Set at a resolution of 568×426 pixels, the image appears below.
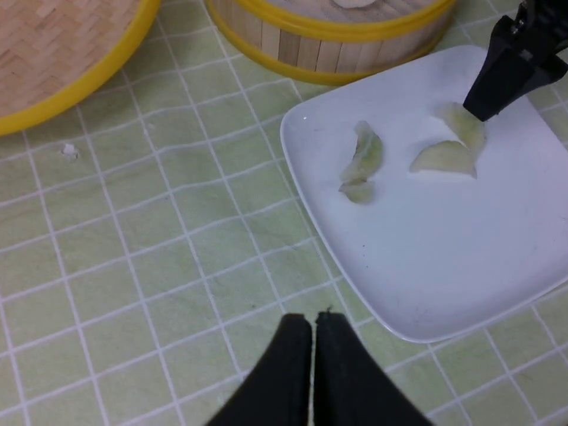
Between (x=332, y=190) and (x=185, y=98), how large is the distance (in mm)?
161

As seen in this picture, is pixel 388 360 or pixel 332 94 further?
pixel 332 94

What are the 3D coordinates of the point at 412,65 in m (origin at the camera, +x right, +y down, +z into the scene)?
(0.119, -0.137, 0.496)

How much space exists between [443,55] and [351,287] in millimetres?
241

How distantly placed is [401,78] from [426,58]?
3.1cm

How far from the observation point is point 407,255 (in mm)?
436

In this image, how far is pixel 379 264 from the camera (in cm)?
43.1

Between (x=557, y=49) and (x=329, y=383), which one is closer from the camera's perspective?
(x=329, y=383)

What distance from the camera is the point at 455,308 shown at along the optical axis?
42.0cm

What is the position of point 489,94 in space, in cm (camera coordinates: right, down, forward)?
(15.2, -8.8, 39.1)

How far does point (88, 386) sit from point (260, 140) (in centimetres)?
24.0

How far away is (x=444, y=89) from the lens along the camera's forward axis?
0.505 metres

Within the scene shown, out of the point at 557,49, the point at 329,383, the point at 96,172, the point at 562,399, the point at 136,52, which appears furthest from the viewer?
the point at 136,52

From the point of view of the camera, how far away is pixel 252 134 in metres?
0.479

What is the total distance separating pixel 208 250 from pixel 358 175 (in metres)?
0.139

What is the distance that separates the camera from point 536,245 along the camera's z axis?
17.60 inches

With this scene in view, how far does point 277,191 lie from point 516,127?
233 millimetres

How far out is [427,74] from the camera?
0.503 metres

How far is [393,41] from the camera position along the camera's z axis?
0.468m

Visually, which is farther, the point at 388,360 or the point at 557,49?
the point at 388,360

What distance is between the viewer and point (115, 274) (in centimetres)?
41.9

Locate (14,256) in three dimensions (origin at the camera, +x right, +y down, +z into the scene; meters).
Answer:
(-0.207, 0.034, 0.420)

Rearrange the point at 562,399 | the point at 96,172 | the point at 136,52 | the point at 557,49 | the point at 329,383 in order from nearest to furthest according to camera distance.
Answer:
the point at 329,383
the point at 557,49
the point at 562,399
the point at 96,172
the point at 136,52
